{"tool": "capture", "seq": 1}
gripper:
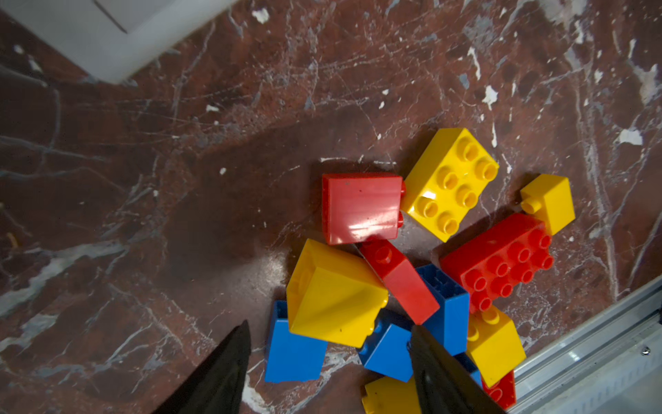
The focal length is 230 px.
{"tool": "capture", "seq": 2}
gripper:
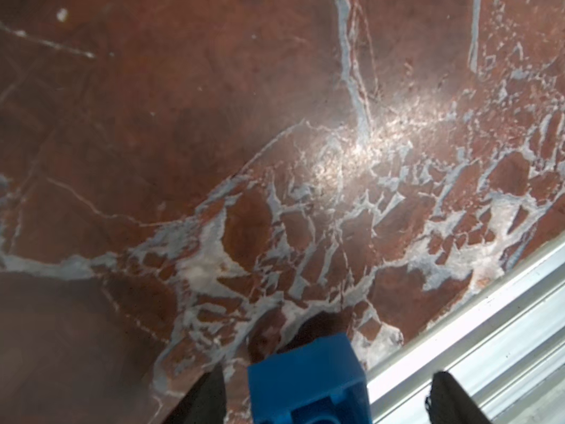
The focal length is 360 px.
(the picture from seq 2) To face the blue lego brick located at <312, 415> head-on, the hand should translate 0 cm to the left and 1 cm down.
